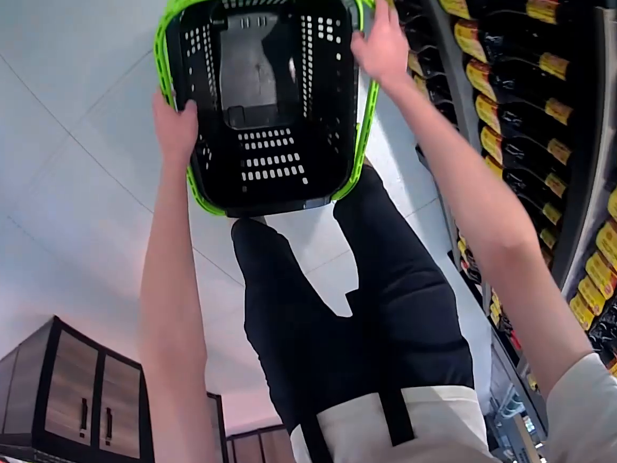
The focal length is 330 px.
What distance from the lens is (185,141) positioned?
16.02 inches

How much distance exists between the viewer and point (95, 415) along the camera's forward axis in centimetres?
144.3

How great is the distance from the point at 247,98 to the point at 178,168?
0.633 m

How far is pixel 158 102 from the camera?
1.418 ft

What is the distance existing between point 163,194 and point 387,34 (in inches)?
14.27

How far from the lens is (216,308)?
224.1 centimetres

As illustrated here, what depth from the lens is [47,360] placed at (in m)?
1.300

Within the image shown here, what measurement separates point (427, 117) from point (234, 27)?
748 millimetres

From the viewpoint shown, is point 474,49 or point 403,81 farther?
point 474,49

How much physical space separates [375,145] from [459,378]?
992 millimetres

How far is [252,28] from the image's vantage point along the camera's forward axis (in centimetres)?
82.4

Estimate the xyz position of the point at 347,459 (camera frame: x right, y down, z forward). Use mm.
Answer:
(56, 326, 377)

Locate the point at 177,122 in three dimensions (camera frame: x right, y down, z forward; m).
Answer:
(-0.186, -0.153, 0.418)

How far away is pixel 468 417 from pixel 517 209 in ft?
1.055

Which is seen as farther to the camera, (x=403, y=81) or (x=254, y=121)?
(x=254, y=121)

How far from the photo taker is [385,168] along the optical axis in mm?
1312

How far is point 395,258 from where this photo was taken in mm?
555

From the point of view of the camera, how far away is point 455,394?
420 millimetres

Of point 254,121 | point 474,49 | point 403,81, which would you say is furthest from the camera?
point 254,121

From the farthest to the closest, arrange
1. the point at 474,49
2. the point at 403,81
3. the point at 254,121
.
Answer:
the point at 254,121 → the point at 474,49 → the point at 403,81

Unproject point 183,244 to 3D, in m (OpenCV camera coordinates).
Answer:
(-0.145, 0.017, 0.358)

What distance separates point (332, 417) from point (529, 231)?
1.223ft

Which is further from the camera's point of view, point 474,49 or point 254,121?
point 254,121
